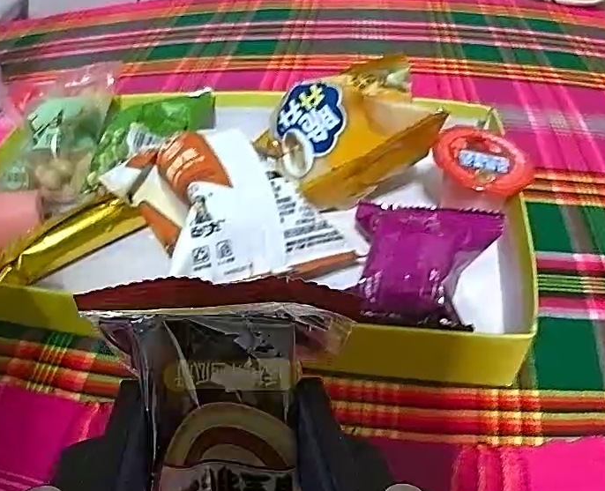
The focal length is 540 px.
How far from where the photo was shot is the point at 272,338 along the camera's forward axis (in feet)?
0.37

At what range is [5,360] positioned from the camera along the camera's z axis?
0.21m

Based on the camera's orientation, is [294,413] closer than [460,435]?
Yes

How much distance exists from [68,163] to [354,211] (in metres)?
0.15

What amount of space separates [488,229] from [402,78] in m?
0.09

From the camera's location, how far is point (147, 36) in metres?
0.47

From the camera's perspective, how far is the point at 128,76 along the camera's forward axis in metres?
0.41

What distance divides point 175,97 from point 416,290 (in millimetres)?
173

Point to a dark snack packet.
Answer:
(227, 466)

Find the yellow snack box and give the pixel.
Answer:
[519,334]

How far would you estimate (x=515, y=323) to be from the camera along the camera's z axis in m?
0.20

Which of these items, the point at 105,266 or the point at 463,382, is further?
the point at 105,266

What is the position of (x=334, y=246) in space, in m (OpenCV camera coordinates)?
(0.013, 0.000, 0.224)

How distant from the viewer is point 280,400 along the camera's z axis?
0.359 ft

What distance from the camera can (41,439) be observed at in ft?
0.61

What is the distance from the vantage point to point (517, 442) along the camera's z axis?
17.9cm

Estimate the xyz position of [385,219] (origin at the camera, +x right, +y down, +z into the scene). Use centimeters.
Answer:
(3.4, -1.1, 21.8)

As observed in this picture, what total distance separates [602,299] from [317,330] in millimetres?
171

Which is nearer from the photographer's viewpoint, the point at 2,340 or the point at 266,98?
the point at 2,340
